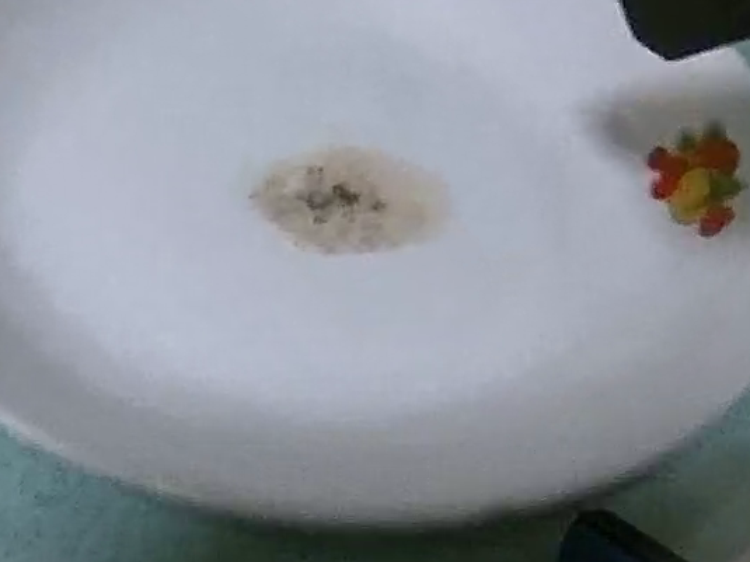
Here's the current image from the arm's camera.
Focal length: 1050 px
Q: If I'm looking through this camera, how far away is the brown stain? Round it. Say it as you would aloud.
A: Twenty-one centimetres
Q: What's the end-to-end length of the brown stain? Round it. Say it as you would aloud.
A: Four centimetres
